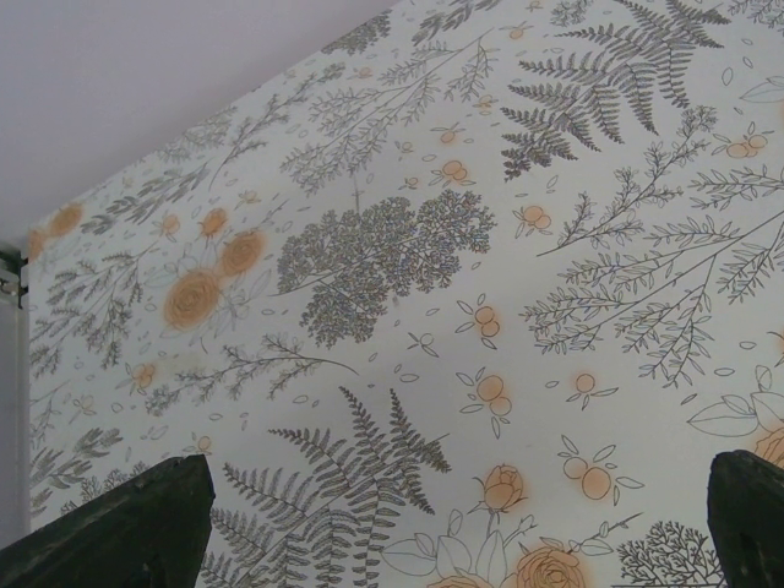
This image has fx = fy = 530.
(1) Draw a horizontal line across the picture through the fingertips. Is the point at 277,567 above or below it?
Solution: below
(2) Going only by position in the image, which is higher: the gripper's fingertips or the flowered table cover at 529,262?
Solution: the flowered table cover at 529,262
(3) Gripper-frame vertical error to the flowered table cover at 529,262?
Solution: 28 mm down
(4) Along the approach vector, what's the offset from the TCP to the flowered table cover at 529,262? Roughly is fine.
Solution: 178 mm
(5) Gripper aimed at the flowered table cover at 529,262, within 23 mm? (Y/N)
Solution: N
